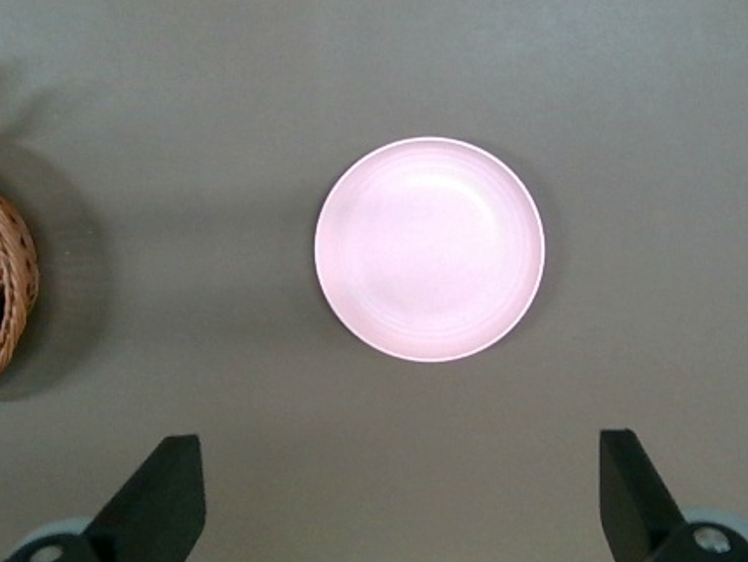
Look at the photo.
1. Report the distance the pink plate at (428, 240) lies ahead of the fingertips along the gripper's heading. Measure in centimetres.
42.5
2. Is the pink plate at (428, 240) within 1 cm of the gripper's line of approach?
no
